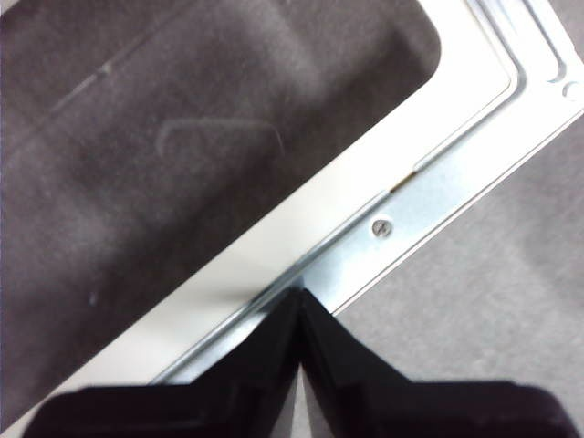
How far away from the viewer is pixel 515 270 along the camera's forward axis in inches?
7.51

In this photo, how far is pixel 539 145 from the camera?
132 millimetres

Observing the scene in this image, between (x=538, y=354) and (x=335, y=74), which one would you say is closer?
(x=335, y=74)

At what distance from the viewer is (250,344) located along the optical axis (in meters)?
0.094

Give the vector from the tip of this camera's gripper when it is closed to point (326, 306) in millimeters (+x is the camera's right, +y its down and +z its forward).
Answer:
(8, -2, 9)

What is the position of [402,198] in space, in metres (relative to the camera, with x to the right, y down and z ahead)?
(0.033, -0.007, 0.131)

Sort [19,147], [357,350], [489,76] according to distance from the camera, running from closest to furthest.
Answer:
[357,350] → [489,76] → [19,147]

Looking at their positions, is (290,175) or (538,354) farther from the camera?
(538,354)

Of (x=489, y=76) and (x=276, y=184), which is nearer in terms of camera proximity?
(x=489, y=76)

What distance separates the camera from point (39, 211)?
0.529 ft

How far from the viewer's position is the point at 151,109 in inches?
6.28

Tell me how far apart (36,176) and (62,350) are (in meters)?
0.072

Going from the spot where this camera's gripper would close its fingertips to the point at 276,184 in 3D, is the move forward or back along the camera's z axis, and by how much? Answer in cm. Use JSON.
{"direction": "forward", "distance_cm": 4.7}

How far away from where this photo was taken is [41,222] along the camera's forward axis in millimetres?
162

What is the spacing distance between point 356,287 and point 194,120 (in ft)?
0.294

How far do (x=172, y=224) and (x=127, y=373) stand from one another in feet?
0.193

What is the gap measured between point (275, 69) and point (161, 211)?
0.072 m

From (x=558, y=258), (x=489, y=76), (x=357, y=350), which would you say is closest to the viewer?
(x=357, y=350)

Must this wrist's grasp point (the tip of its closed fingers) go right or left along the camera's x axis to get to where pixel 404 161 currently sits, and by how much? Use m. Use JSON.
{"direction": "right", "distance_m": 0.032}

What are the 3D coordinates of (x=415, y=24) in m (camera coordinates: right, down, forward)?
(0.046, -0.078, 0.165)

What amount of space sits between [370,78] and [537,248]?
0.358 ft

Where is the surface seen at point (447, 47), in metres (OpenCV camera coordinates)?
(0.046, -0.053, 0.128)

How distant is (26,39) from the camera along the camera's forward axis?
15.0 cm

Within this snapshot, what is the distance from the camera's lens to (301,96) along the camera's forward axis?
165 millimetres

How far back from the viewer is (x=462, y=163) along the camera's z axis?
0.131 meters

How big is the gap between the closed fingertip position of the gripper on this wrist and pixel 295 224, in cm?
2.9

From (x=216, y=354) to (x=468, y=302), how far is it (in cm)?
12.0
